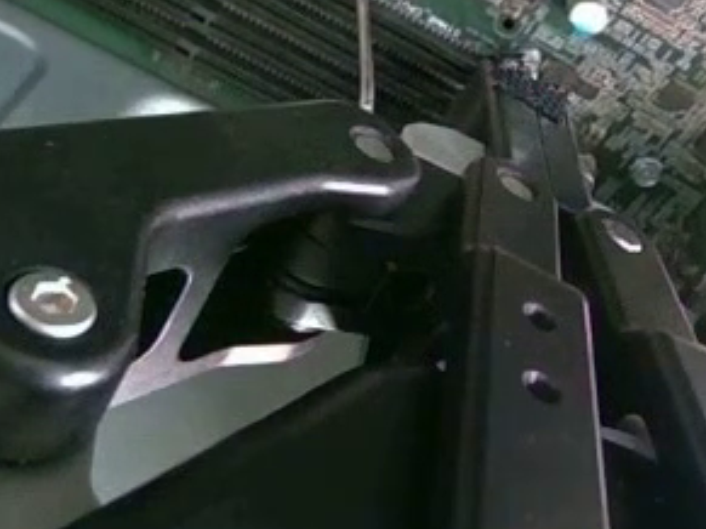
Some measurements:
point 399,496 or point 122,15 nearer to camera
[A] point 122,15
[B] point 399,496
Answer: B
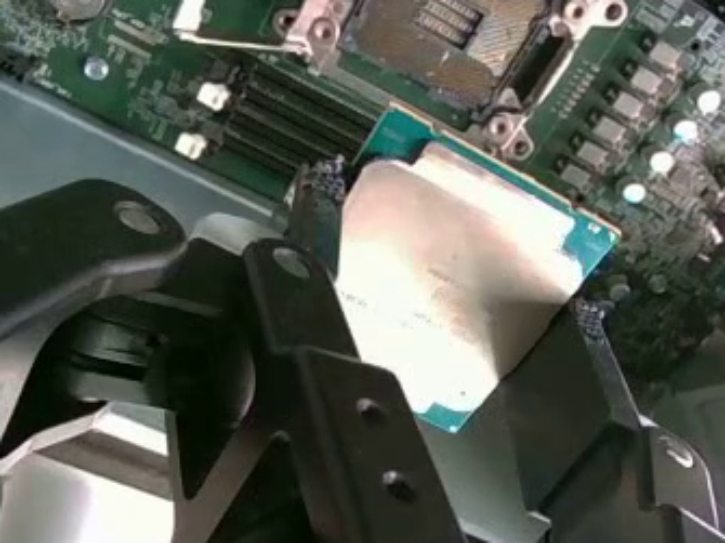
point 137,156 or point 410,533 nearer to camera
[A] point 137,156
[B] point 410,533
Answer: B
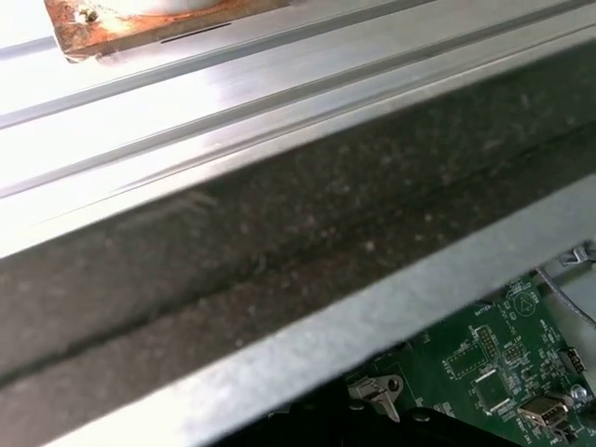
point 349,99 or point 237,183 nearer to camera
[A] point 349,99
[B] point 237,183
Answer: B
